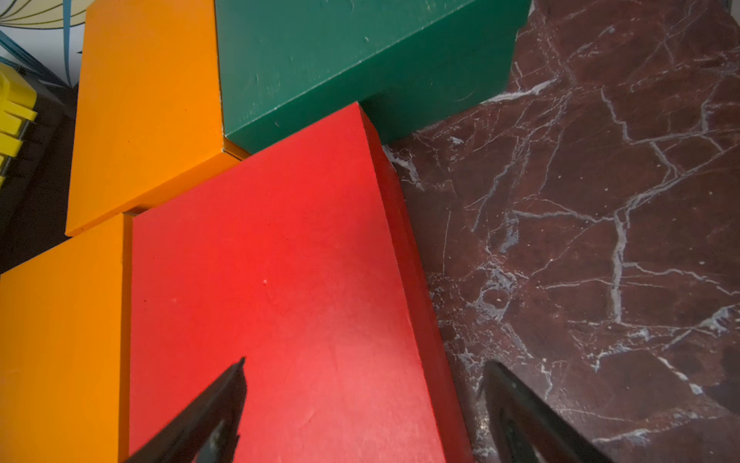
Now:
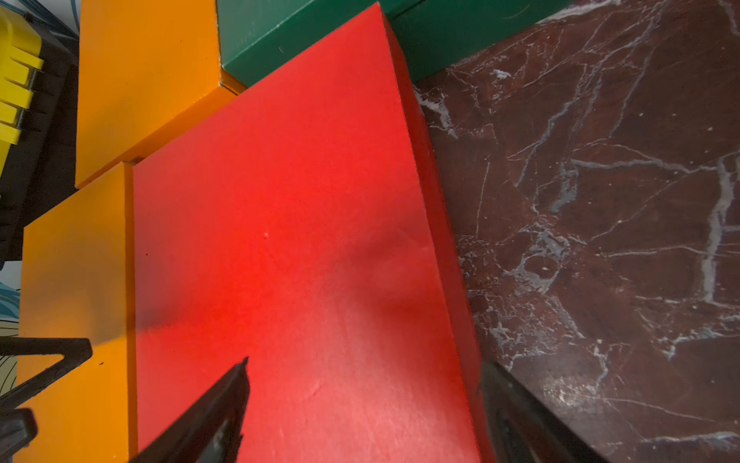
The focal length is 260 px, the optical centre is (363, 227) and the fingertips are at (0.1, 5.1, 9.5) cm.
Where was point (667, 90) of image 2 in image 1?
[575, 160]
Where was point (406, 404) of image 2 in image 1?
[387, 421]
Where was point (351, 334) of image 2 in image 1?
[341, 365]
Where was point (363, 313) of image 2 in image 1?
[351, 346]
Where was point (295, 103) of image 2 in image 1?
[291, 173]
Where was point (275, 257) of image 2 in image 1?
[273, 301]
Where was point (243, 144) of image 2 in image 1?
[244, 204]
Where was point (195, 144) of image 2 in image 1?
[199, 201]
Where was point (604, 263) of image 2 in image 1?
[543, 294]
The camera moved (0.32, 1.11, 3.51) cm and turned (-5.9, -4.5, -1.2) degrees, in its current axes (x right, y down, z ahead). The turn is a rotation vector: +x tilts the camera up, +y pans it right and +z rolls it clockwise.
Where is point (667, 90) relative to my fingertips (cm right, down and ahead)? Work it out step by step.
Match in image 1: (575, 160)
Lens distortion: small
Corrected for the turn = (575, 160) rotated by (5.9, 4.5, 1.2) degrees = (621, 130)
Parallax in x = 621 - 667 = -46 px
Pixels from centre = 621 - 363 = 258 px
Depth = (focal length × move right - pixels from centre × move ahead) / parallax = (260 × 0.32 - 258 × 3.51) / (-46) = (83.2 - 905.58) / (-46) = -822.38 / (-46) = 17.9 cm
Right of the camera ≈ 21.0 cm
Down from the camera ≈ -8.8 cm
From the fingertips = (right, down, depth) - fingertips = (21.0, -8.8, 17.9) - (0.1, 5.1, 9.5) = (20.9, -13.9, 8.4) cm
Between the fingers? no
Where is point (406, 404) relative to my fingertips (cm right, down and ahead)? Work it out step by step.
Match in image 1: (387, 421)
Lens distortion: small, but non-square pixels can throw off triangulation
Estimated depth ≈ 11.6 cm
Right of the camera ≈ 1.9 cm
Down from the camera ≈ 7.3 cm
From the fingertips = (right, down, depth) - fingertips = (1.9, 7.3, 11.6) - (0.1, 5.1, 9.5) = (1.8, 2.2, 2.1) cm
Between the fingers? no
